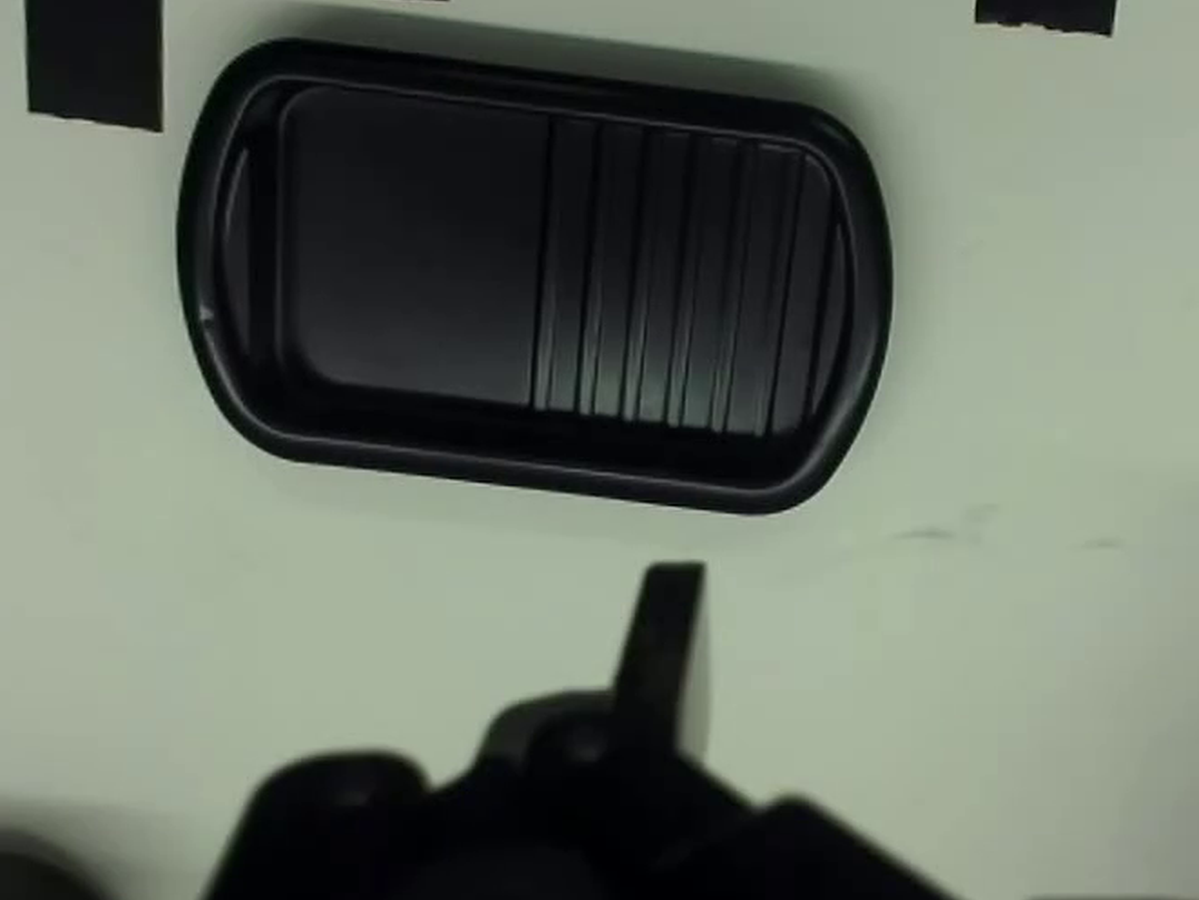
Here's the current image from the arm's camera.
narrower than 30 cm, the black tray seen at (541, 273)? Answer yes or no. Yes.
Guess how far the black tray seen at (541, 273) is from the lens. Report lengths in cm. Somewhere near 50.5 cm.
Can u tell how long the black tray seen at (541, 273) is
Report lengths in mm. About 259 mm, I think.
